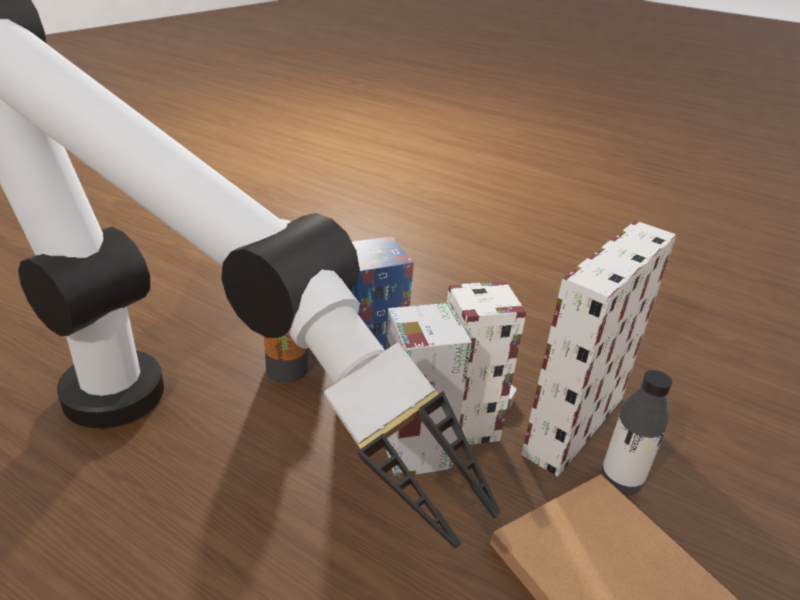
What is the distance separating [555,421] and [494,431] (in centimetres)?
9.3

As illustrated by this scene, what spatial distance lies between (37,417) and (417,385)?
532 millimetres

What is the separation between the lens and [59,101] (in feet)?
2.066

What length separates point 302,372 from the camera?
0.909 m

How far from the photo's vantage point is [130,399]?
80.6 cm

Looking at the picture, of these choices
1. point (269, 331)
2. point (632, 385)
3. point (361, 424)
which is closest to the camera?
point (361, 424)

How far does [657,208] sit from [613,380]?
0.803 metres

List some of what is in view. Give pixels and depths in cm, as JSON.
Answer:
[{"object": "bottle", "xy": [638, 434], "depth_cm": 72.1}]

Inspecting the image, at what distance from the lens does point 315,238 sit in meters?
0.642

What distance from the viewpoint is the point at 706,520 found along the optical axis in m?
0.748

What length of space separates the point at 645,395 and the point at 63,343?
80.0cm

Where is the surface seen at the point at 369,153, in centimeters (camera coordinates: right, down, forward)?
(-7.9, -37.9, 166.7)

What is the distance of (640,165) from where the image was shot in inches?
67.57

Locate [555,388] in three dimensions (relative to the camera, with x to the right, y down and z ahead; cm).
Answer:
(17.8, 10.1, 73.6)

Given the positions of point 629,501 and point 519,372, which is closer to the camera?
point 629,501

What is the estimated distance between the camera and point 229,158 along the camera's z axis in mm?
1580

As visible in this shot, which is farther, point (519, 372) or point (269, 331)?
point (519, 372)

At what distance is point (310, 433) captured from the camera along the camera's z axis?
82.5 centimetres
